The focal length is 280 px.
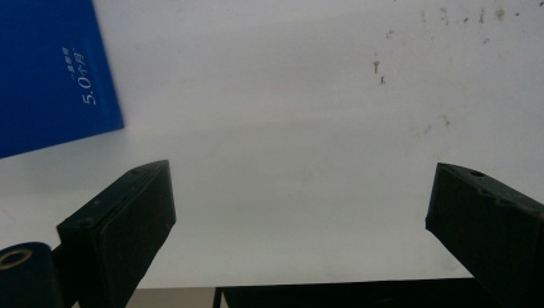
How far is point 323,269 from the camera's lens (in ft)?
0.73

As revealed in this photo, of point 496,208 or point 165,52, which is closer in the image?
point 496,208

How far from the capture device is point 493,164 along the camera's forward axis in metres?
0.19

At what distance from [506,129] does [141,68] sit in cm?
25.1

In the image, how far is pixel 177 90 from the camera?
198 mm

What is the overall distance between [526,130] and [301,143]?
148 millimetres

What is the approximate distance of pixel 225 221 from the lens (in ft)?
0.72

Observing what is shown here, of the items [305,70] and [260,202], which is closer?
[305,70]

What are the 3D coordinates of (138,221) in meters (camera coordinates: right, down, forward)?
(-0.034, 0.018, 0.073)

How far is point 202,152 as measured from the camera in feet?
0.68

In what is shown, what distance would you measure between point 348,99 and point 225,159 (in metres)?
0.10

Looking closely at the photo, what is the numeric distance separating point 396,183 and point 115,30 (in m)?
0.22

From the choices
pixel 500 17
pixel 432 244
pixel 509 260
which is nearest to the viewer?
pixel 509 260

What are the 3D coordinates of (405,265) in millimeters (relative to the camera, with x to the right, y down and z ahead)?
(103, 86, 216)

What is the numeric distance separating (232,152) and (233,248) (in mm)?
79

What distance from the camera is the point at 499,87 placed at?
180 mm

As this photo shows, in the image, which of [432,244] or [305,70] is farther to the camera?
[432,244]

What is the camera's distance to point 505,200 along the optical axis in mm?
65

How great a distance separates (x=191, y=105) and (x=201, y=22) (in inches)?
2.19

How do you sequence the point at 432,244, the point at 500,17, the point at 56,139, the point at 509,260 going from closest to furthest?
the point at 509,260, the point at 56,139, the point at 500,17, the point at 432,244

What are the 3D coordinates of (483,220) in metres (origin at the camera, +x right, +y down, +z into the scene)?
(0.053, 0.017, 0.071)

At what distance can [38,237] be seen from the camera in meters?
0.24

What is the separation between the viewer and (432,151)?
7.61 inches
